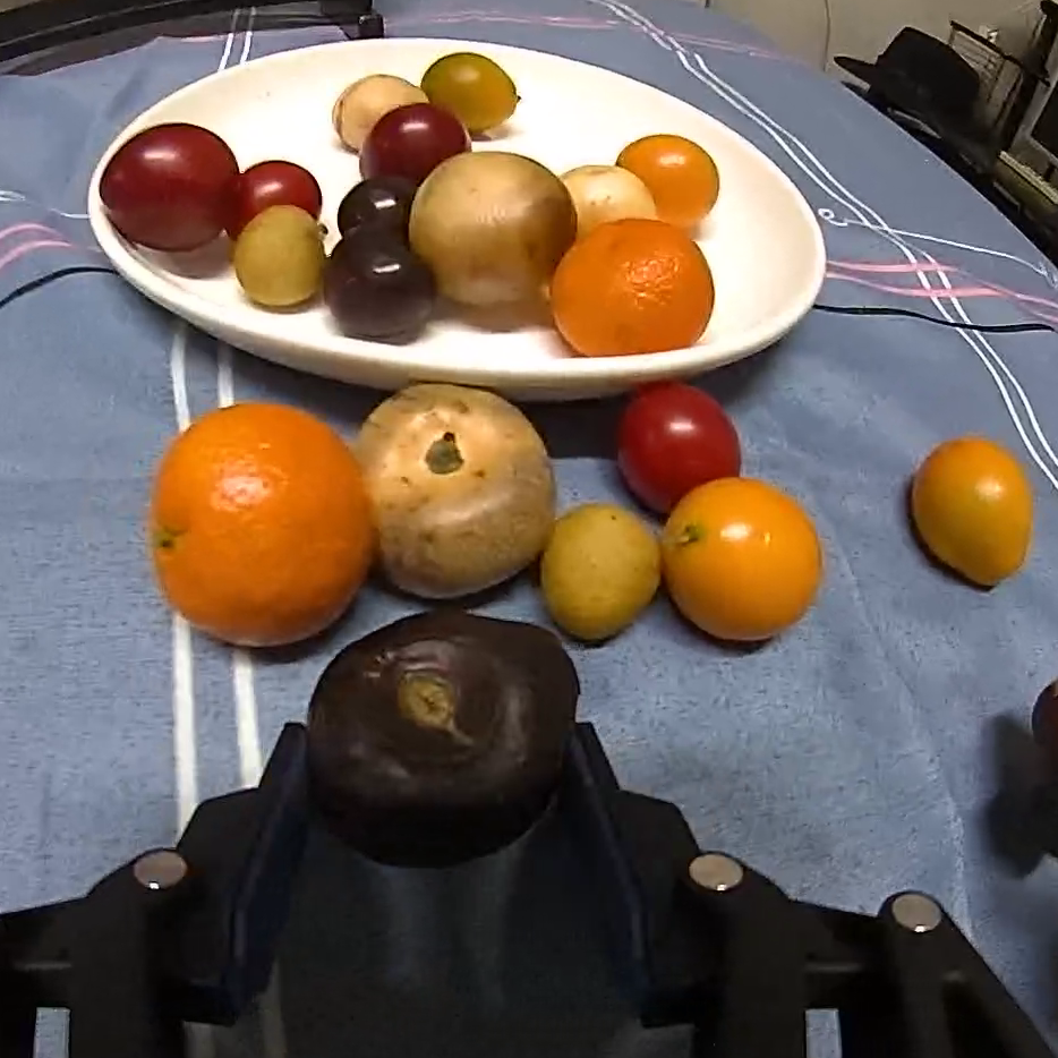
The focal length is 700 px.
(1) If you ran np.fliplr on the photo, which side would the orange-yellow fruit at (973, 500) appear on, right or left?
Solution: Left.
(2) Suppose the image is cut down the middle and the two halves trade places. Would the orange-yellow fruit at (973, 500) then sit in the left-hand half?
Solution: Yes.
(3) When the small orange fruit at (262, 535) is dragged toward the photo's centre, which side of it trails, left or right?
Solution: Left.
